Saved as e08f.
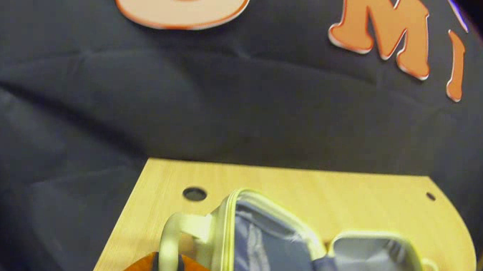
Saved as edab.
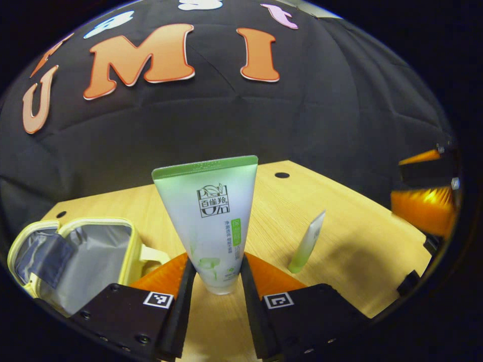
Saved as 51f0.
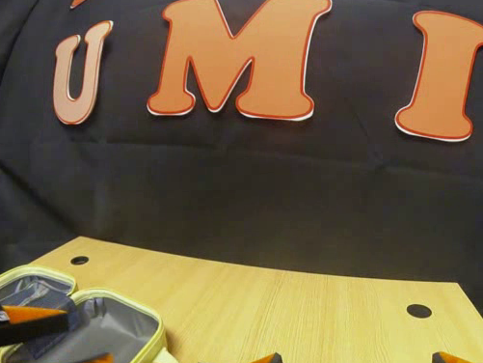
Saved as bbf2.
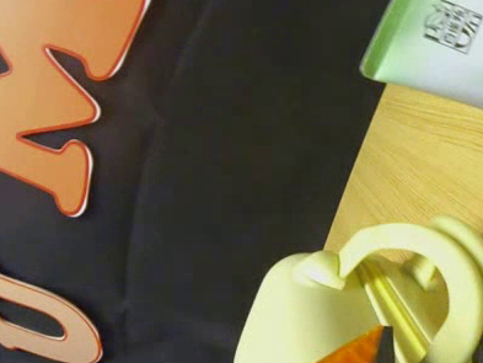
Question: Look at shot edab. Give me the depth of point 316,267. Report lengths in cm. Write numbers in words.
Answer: Twenty-two centimetres.

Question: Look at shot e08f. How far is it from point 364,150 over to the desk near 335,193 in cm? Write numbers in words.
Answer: Nineteen centimetres.

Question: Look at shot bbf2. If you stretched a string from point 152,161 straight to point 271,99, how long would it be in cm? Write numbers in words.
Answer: Eighteen centimetres.

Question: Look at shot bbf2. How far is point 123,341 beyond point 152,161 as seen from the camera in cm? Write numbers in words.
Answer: Eleven centimetres.

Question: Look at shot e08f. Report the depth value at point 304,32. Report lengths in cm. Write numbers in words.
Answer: Forty-five centimetres.

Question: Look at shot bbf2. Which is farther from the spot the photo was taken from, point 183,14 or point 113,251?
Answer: Point 113,251.

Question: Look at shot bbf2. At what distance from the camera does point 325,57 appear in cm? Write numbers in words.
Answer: Forty-seven centimetres.

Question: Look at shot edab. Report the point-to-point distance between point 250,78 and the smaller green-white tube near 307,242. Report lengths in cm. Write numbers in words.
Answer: Fifty-six centimetres.

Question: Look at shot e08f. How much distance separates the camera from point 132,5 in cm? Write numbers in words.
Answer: Thirty-seven centimetres.

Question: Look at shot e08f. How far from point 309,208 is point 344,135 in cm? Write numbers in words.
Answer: Twenty-five centimetres.

